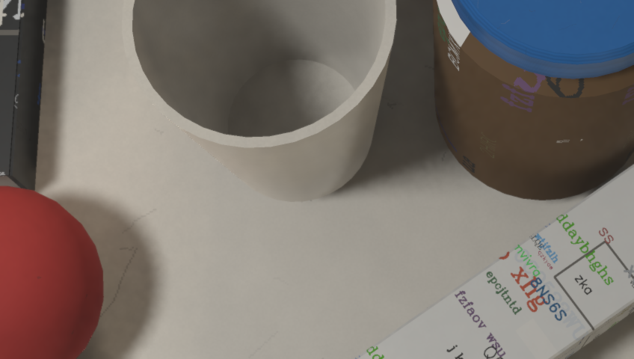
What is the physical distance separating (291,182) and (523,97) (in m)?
0.10

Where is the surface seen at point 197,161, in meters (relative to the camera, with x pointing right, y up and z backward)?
(-0.042, 0.006, -0.494)

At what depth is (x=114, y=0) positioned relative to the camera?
51.2 cm

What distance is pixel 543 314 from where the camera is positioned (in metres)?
0.43

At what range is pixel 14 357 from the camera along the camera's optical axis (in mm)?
429

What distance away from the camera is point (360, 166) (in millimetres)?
486

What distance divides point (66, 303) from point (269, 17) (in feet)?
0.38

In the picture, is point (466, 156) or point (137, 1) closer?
point (137, 1)

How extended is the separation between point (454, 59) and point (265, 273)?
12.7 cm

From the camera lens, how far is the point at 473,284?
1.418 feet

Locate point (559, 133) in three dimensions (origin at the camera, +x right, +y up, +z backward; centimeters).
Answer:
(6.9, 1.3, -39.7)

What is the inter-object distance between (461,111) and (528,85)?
0.06 m

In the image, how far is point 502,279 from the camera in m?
0.43

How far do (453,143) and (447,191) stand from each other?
2.3 cm

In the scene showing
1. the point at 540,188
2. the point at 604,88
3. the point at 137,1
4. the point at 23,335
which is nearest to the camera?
the point at 604,88

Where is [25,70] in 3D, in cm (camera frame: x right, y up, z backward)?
(-10.1, 3.8, -48.7)

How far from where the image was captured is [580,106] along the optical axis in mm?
374

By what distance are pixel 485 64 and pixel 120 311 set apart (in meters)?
0.18

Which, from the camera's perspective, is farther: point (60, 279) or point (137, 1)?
point (60, 279)

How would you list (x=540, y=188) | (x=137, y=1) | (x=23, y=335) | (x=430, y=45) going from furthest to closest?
(x=430, y=45) > (x=540, y=188) > (x=23, y=335) > (x=137, y=1)

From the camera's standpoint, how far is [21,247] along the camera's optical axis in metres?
0.43

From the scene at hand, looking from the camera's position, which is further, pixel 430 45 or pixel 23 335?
pixel 430 45

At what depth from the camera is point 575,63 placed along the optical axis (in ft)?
1.15
